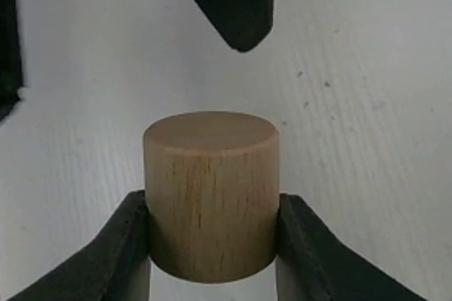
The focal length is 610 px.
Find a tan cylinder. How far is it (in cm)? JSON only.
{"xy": [210, 162], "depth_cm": 11.8}
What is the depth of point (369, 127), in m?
0.293
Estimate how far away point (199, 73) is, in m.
0.317
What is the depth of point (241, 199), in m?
0.121
